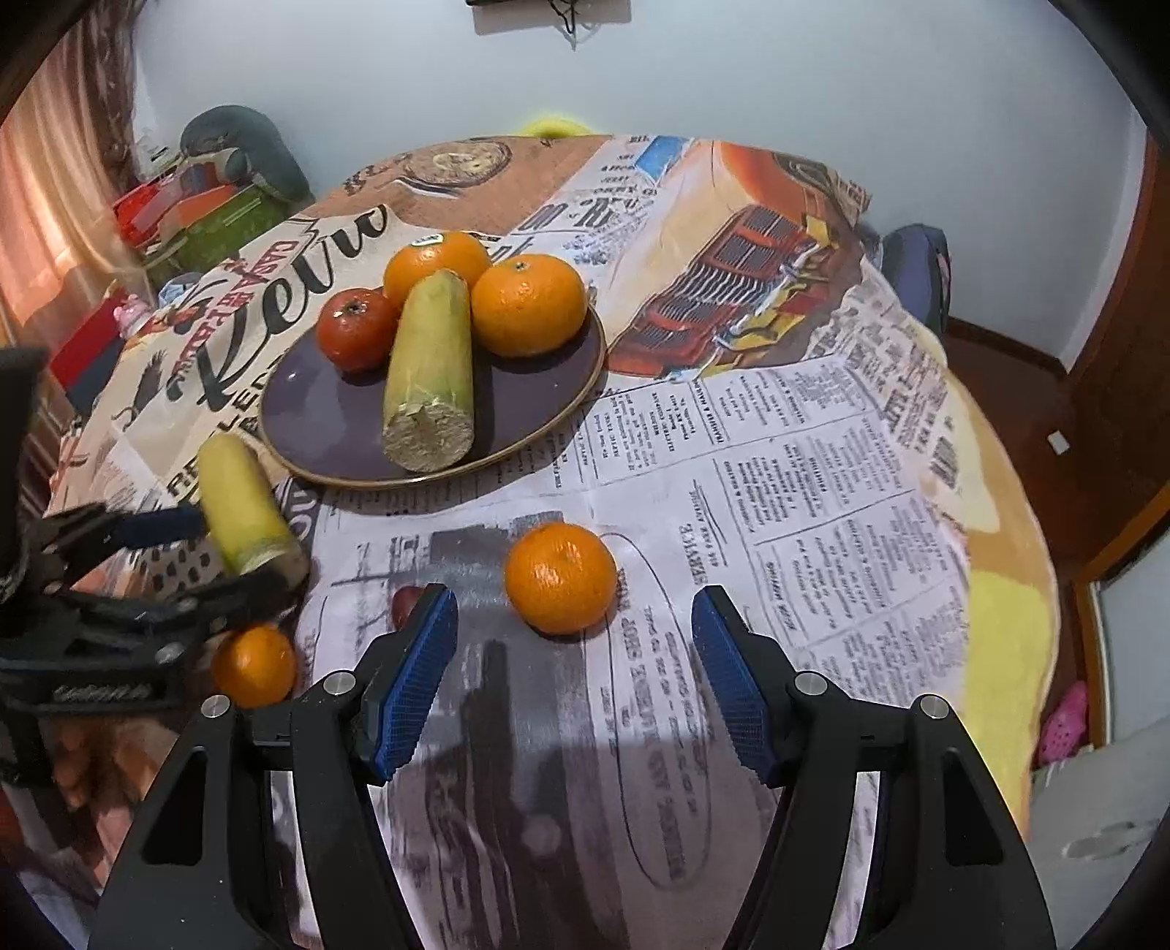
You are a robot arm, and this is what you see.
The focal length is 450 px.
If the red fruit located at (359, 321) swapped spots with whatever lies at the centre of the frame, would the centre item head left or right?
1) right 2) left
2
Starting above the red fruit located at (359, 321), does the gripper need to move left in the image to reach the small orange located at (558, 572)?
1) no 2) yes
1
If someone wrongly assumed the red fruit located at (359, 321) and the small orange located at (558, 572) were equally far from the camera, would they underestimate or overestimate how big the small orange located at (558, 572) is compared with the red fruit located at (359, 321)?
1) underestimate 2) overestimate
2
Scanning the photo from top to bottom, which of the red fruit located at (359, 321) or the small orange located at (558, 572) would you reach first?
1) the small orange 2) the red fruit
2
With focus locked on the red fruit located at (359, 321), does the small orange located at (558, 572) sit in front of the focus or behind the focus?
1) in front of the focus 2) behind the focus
1
